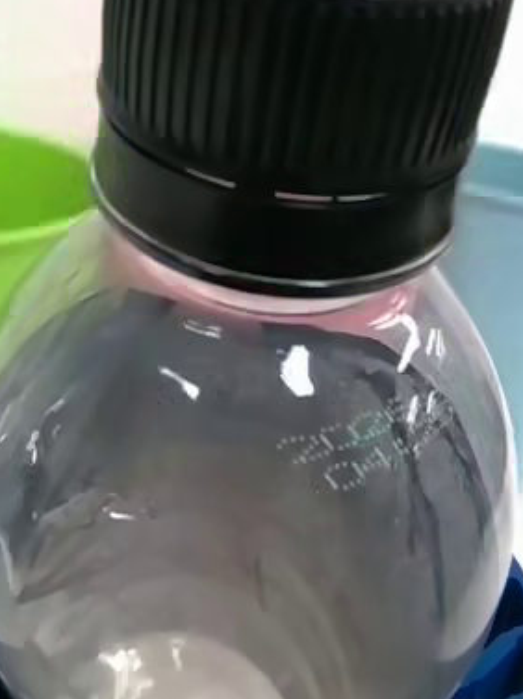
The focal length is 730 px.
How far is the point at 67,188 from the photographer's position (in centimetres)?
32.2

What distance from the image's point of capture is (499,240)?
380 mm

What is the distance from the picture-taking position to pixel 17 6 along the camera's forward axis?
334 mm

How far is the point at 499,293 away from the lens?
0.40m

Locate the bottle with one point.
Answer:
(245,479)
